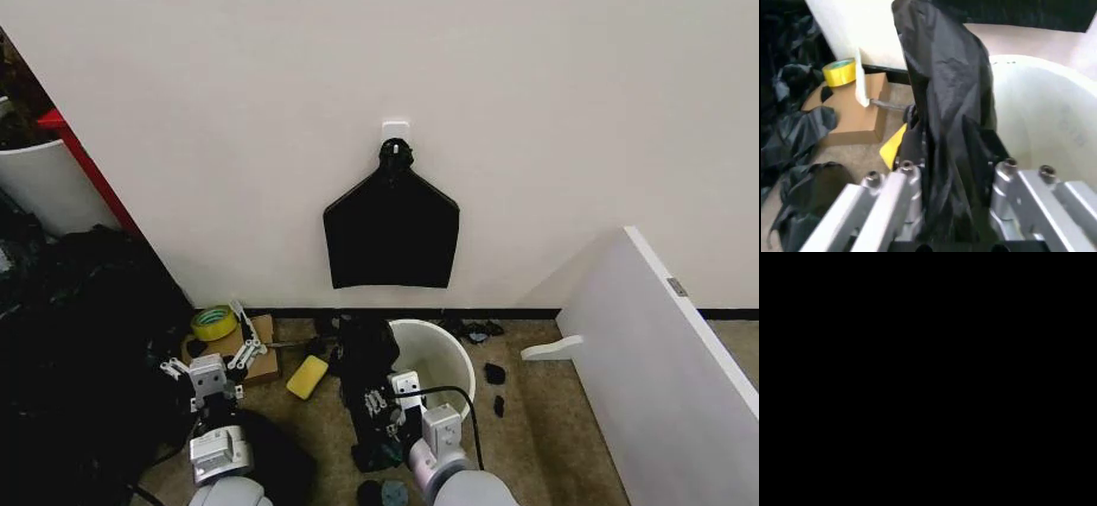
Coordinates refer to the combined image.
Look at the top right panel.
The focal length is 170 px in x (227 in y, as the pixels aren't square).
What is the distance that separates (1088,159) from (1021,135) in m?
0.096

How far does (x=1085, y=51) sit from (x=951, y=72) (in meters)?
0.412

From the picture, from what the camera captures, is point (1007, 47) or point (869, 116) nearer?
point (1007, 47)

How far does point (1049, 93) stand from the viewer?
0.795 feet

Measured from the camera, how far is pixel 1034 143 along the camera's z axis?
0.966 feet

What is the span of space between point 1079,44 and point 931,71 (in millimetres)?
413

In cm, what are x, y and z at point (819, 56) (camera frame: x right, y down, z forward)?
(-38.7, -18.7, 61.1)

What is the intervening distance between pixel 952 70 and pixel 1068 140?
0.227 meters

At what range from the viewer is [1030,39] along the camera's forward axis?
39.1cm

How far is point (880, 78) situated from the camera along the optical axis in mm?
599

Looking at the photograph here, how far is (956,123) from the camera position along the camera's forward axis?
0.123m

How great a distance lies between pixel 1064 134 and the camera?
24.7 cm

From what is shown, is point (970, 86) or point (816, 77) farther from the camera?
point (816, 77)

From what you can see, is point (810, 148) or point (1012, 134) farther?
point (810, 148)

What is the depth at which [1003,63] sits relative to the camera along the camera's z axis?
25.0 centimetres

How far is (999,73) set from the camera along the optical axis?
0.852 ft

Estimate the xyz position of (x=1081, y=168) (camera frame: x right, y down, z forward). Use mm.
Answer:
(219, 45, 237)
